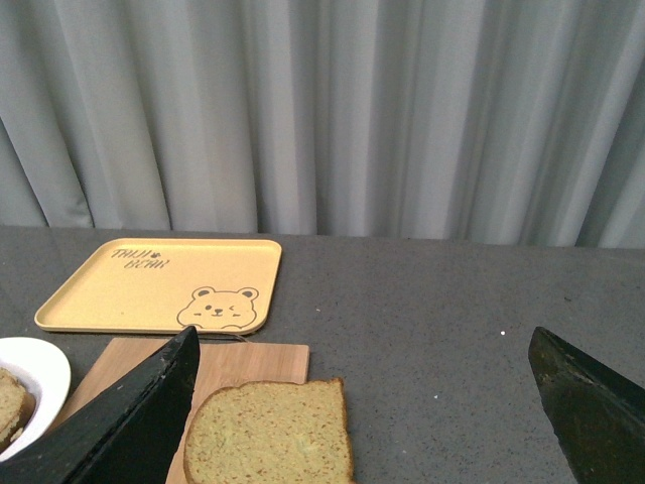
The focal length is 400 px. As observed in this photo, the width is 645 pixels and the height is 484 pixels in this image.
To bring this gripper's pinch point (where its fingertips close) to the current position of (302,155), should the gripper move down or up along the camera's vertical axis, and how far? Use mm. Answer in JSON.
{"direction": "up", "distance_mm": 172}

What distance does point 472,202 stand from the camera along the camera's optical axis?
0.717 metres

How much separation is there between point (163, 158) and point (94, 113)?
0.395 feet

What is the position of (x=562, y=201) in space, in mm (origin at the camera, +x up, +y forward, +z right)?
(78, 680, 409)

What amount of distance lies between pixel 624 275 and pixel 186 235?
71.8 cm

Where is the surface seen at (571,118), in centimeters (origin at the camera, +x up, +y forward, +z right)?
(20.2, 62.6, 39.2)

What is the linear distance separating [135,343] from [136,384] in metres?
0.447

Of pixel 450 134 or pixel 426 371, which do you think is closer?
pixel 426 371

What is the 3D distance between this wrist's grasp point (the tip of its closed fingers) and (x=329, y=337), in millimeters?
407

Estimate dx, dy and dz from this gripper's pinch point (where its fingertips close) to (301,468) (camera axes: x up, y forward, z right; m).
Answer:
(-0.162, 0.232, -0.025)

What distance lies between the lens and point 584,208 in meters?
0.672

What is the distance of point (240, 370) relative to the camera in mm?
432

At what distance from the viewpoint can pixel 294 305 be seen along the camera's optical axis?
0.555m

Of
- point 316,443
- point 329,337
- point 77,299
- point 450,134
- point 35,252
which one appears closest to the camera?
point 316,443

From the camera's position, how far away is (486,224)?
2.374 feet

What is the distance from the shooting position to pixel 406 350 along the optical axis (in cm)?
47.8

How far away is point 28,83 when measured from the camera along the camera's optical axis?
23.88 inches

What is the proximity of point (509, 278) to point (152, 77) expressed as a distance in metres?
0.628

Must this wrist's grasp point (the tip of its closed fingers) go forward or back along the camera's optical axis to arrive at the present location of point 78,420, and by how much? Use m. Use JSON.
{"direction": "back", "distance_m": 0.033}

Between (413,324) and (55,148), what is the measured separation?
0.641 m

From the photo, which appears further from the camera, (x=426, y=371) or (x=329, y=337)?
(x=329, y=337)

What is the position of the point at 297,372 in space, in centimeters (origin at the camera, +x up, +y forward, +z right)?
(-13.3, 42.5, -2.7)

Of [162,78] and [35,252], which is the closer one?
[162,78]

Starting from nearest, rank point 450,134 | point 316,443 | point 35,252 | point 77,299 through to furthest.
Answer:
point 316,443
point 77,299
point 450,134
point 35,252

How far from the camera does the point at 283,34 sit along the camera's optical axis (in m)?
0.564

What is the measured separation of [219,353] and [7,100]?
1.735ft

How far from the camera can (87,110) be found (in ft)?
1.963
